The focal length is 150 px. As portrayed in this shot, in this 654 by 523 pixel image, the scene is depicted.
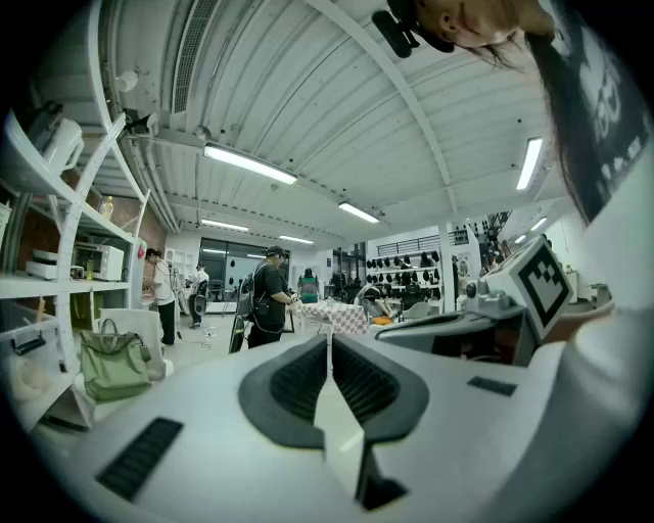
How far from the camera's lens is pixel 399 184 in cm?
248.3

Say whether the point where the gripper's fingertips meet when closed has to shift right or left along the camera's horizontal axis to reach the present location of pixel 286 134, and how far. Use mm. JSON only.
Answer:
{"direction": "left", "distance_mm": 519}

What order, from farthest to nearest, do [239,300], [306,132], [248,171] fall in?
[248,171] > [306,132] > [239,300]

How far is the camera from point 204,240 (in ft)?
12.94

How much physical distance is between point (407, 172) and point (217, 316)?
5.79 meters

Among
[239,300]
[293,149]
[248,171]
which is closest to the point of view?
[239,300]

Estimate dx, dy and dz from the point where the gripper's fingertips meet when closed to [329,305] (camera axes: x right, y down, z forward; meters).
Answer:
(0.014, 0.615, 2.053)

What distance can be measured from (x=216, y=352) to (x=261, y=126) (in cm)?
316.9

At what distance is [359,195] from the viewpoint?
2.95 meters

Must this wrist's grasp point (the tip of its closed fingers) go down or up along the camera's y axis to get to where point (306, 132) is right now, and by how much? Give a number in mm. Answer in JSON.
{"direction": "up", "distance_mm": 1603}

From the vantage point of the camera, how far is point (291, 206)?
3.44 m

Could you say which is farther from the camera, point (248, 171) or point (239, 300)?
point (248, 171)

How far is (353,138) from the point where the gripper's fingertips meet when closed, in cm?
220.8

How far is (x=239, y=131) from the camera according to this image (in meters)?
1.40

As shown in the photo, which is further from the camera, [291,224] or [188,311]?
[291,224]

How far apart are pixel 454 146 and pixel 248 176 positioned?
10.382ft

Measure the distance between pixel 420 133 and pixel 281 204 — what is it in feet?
9.66

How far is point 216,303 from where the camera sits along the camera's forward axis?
4.02 meters

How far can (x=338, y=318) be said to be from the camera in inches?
71.36

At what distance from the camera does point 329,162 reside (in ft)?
6.82

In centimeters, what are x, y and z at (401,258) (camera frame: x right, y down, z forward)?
(189.0, -2.0, 376.3)

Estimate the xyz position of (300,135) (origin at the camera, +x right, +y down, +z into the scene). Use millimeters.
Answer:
(-336, -1548, 1589)

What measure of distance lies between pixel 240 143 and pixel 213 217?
2.74m

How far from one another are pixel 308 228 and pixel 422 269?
3427 millimetres

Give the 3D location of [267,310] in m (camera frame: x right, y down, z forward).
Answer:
(-0.577, 0.478, 1.364)

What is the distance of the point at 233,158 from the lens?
4.615ft

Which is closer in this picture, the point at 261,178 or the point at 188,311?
the point at 261,178
